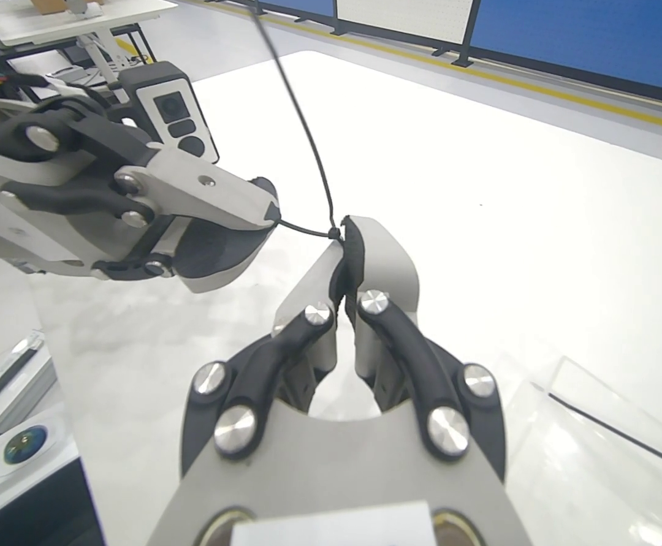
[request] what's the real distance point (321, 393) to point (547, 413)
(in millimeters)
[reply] Best guess: 143 mm.
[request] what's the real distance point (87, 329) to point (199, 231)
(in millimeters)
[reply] Best guess: 181 mm.
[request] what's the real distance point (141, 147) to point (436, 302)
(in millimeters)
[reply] Best guess: 209 mm.
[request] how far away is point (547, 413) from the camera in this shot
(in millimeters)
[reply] It's roughly 174 mm from the lens.
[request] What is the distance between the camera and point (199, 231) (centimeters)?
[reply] That's 12.0 cm.
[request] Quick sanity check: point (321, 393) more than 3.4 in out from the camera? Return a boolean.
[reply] True
